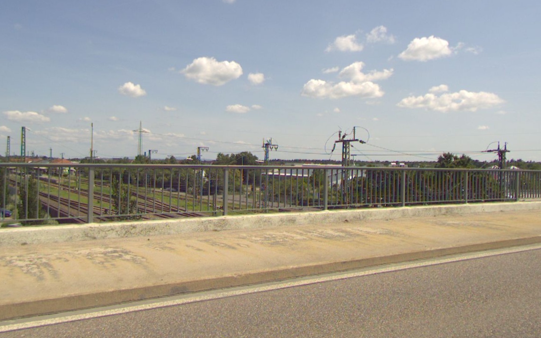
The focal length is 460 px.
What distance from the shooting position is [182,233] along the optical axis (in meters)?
7.43

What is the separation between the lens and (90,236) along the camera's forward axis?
6748 millimetres

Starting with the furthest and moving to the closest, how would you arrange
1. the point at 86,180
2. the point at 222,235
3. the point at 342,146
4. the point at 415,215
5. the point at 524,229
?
the point at 342,146 > the point at 415,215 > the point at 524,229 > the point at 222,235 > the point at 86,180

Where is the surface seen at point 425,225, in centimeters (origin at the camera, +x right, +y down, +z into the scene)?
(303, 107, 964)

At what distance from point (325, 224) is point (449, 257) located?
235cm

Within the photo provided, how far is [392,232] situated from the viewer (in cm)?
855

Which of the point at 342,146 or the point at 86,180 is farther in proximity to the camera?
the point at 342,146

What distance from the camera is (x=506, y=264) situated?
7.11 metres

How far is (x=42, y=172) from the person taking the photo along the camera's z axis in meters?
6.46

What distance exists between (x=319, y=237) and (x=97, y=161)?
3813mm

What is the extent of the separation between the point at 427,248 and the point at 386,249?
0.96 m

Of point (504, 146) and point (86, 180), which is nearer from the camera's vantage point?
point (86, 180)

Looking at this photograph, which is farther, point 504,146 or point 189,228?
point 504,146

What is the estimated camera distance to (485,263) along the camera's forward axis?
7183mm

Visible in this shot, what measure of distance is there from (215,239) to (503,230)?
5638 mm

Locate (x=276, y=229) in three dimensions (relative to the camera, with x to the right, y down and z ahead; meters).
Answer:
(0.09, 1.03, 8.20)

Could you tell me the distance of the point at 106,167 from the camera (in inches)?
280

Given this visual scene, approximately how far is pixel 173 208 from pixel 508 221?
7.45 meters

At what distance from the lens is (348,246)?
23.3 feet

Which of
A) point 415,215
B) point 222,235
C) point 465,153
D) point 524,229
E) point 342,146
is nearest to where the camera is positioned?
point 222,235

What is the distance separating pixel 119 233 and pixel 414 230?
5300 millimetres

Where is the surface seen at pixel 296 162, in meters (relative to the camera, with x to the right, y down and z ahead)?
(0.50, -0.13, 9.55)

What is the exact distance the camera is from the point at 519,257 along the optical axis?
25.0 feet
